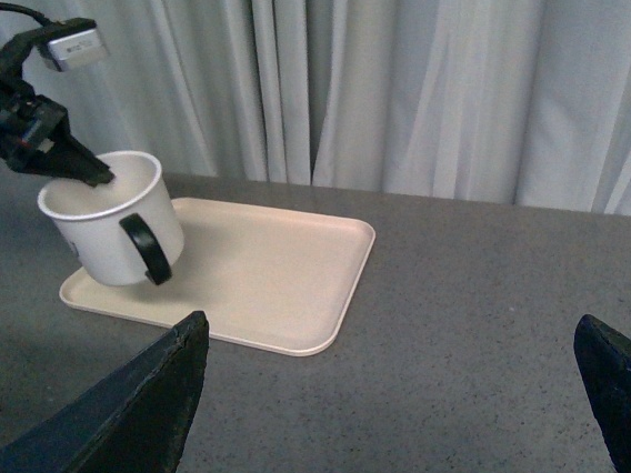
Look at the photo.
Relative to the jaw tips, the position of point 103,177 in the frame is higher.
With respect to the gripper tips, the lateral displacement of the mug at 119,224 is 20.2 cm to the left.
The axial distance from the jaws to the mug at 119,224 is 23.5 cm.
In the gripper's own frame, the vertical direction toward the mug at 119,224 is down.
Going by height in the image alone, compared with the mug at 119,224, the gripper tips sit lower.
